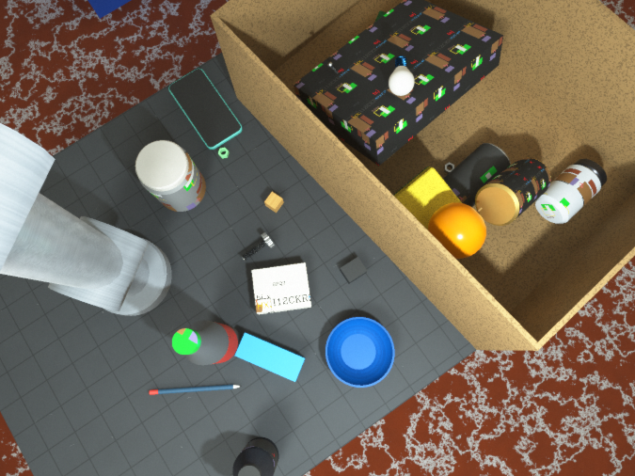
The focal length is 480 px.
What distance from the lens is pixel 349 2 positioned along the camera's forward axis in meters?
0.890

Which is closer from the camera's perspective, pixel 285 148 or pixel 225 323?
pixel 225 323

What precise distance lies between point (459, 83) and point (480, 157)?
0.399ft

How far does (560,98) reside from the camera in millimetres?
826

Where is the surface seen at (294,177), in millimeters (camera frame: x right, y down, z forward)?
(-40, -105, 840)

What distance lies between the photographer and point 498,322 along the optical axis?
1.966 feet

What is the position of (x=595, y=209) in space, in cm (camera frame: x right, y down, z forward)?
(46.9, -4.8, 82.2)

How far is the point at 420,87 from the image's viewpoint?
71.6cm

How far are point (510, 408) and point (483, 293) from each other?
1.058m

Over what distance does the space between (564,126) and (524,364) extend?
0.878 meters

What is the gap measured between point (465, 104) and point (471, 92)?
0.089ft

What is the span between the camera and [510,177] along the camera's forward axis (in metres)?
0.701

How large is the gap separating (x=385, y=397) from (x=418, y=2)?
0.653 metres

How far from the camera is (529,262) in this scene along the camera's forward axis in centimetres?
80.1

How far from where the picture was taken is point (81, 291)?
2.034 ft

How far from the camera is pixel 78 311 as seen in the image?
2.584ft

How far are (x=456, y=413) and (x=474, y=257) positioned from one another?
0.829 meters

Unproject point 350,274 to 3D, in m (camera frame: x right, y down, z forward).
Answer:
(0.053, 0.059, 0.779)

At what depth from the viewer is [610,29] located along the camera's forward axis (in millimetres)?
671

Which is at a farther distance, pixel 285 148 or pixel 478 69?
pixel 285 148
